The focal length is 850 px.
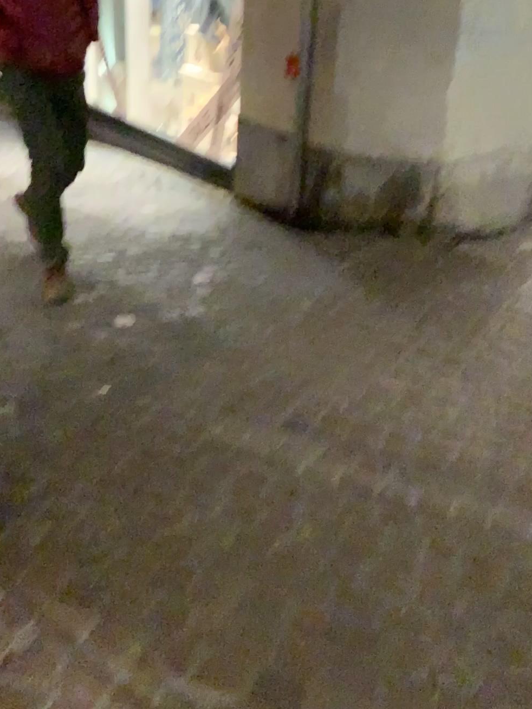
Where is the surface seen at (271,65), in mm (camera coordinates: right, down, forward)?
(31, -1668, 4873)

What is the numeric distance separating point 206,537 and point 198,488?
0.72 ft

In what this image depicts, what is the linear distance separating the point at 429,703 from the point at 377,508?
67cm

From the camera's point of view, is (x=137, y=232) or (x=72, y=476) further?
(x=137, y=232)

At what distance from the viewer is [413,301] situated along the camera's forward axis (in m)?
3.75

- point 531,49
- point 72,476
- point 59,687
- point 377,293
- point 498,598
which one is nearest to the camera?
point 59,687

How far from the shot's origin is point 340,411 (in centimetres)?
278

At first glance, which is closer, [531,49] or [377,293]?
[377,293]

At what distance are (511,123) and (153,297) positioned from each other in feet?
7.73

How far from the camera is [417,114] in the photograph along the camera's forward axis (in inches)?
172

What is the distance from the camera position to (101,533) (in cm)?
208

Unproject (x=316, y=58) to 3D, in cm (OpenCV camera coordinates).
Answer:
(27, -160, 454)

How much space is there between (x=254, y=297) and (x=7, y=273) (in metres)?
1.16

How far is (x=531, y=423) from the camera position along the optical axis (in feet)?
9.23

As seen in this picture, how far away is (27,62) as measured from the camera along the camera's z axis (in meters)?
3.44

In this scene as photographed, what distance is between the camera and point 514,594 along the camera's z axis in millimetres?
2002

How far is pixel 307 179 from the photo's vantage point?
480 centimetres

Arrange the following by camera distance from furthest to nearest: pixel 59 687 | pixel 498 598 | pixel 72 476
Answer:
pixel 72 476 → pixel 498 598 → pixel 59 687

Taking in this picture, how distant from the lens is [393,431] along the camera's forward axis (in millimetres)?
2685

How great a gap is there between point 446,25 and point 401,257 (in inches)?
45.2

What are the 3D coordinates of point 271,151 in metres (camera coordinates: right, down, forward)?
(0.03, -1.19, 4.93)

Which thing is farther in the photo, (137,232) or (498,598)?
(137,232)

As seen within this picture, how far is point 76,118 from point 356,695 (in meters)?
2.84
